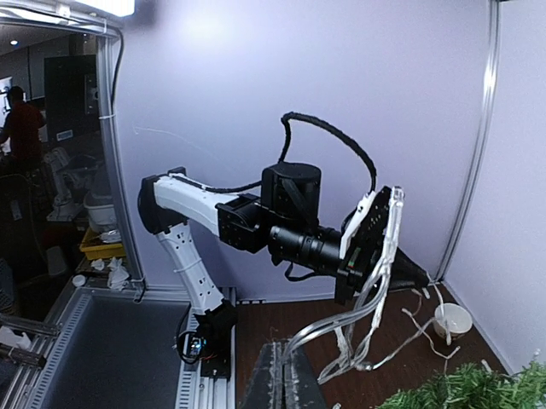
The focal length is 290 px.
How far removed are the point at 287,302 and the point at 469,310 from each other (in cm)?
60.0

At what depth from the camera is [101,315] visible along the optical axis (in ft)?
2.239

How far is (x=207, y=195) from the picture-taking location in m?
0.438

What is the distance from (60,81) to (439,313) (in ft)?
3.878

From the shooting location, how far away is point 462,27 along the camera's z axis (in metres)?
0.568

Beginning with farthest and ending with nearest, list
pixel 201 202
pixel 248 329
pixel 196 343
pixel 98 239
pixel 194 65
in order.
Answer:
pixel 98 239, pixel 248 329, pixel 196 343, pixel 194 65, pixel 201 202

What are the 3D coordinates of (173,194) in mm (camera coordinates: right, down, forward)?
(-176, -13, 472)

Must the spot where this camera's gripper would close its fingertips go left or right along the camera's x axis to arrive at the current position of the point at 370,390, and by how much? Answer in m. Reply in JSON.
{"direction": "right", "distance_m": 0.210}

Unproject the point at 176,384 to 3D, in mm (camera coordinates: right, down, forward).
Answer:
(-226, 408, 533)

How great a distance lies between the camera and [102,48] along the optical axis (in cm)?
50.2

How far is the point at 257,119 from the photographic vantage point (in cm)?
64.1

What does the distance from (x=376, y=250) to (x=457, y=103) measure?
63.2cm

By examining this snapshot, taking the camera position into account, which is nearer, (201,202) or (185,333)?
(201,202)

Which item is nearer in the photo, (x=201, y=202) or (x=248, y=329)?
(x=201, y=202)

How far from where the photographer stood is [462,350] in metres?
0.607

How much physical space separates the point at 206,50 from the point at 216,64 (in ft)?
0.129

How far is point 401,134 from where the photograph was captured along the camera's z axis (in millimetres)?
692

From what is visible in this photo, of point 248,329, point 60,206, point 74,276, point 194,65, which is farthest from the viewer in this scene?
point 60,206

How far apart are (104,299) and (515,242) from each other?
1.196 meters

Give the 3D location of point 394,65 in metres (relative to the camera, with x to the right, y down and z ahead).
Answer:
(0.285, -0.334, 0.610)

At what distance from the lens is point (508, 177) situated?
2.045 feet

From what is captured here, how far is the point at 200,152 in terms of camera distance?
0.659m

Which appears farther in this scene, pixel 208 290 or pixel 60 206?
pixel 60 206

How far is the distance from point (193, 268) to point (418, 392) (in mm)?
464

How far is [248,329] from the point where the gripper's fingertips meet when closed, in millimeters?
682

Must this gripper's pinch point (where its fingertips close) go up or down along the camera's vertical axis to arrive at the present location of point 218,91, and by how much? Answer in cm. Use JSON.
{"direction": "up", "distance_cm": 30.1}

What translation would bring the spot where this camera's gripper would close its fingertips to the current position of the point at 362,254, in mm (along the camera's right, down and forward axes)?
(91, 2, 210)
